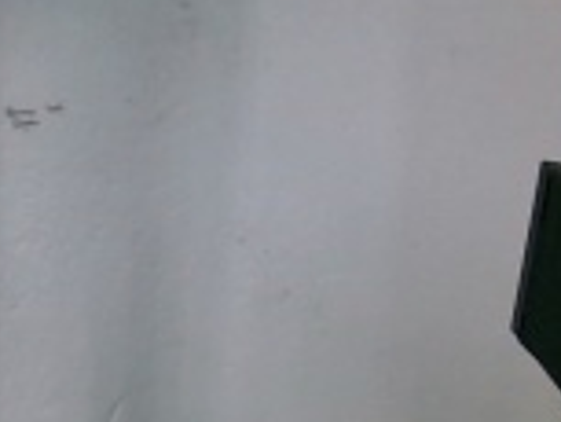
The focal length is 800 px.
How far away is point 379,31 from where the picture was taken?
0.230 meters

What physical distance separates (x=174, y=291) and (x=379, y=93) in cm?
8.2

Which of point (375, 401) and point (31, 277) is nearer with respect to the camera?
point (31, 277)

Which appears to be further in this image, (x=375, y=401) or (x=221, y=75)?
(x=375, y=401)

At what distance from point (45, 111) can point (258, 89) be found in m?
0.060

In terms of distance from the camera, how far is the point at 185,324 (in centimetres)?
23.3

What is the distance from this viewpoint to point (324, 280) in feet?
0.783

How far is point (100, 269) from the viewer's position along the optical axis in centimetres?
22.5

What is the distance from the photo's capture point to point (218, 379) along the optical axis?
23.7 centimetres

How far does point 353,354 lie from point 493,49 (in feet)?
0.316

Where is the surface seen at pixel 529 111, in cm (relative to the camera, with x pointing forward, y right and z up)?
(24.2, 7.0, 2.9)

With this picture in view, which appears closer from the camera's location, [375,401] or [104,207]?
[104,207]

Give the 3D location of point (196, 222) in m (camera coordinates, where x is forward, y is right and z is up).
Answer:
(0.229, -0.025, -0.003)

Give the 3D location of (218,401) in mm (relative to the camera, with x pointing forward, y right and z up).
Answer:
(238, -19, -57)

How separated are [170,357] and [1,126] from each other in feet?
0.272

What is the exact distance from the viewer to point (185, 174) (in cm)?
22.6

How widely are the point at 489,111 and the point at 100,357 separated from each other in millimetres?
133

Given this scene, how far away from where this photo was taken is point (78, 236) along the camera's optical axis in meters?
0.223

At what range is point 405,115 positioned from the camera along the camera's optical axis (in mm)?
235

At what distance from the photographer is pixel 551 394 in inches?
10.16

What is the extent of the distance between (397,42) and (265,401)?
0.365 ft
